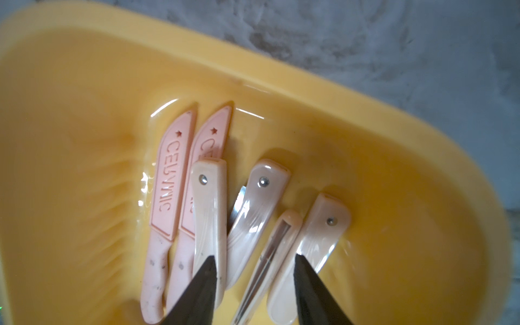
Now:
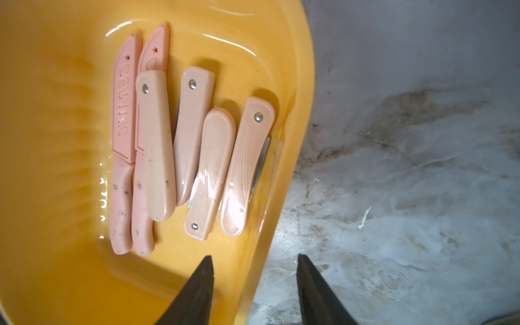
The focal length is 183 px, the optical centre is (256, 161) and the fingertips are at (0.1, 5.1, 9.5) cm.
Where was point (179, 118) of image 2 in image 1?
[240, 212]
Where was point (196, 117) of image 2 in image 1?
[263, 216]
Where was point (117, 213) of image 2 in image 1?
[151, 287]
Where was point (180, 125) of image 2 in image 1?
[240, 220]
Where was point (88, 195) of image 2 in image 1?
[121, 262]
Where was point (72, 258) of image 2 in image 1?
out of view
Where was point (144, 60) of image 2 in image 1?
[199, 140]
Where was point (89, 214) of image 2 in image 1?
[120, 279]
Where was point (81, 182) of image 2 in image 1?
[114, 254]
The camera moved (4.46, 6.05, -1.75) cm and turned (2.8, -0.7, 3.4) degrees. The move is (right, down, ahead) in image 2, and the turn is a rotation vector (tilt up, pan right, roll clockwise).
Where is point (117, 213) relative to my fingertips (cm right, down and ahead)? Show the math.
In image 1: (151, 287)
Lens distortion: small
Corrected for the turn = (151, 287) rotated by (-2.8, 0.7, -3.4) degrees = (158, 306)
Disparity in y = 306 - 213 = 93 px
Pixels from centre = 306 - 161 = 145 px
Depth = (focal length × move down - pixels from centre × move ahead) / disparity = (183 × 6.05 - 145 × (-1.75)) / 93 = (1107.15 - (-253.75)) / 93 = 1360.9 / 93 = 14.6 cm
Right of the camera ≈ -11.2 cm
Down from the camera ≈ 3.9 cm
Offset = (right, down, depth) - fingertips = (-11.2, 3.9, 14.6) - (0.1, 5.1, 9.5) = (-11.3, -1.2, 5.1) cm
Would closing now pinch that exact spot? no
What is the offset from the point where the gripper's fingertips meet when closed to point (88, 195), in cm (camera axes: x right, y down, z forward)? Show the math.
In image 1: (121, 262)
Lens distortion: small
Corrected for the turn = (121, 262) rotated by (-2.8, 0.7, -3.4) degrees = (127, 281)
Disparity in y = 281 - 195 = 86 px
Pixels from centre = 281 - 161 = 120 px
Depth = (focal length × move down - pixels from centre × move ahead) / disparity = (183 × 6.05 - 120 × (-1.75)) / 86 = (1107.15 - (-210)) / 86 = 1317.15 / 86 = 15.3 cm
Right of the camera ≈ -14.1 cm
Down from the camera ≈ 2.7 cm
Offset = (right, down, depth) - fingertips = (-14.1, 2.7, 15.3) - (0.1, 5.1, 9.5) = (-14.2, -2.4, 5.8) cm
Would closing now pinch that exact spot? no
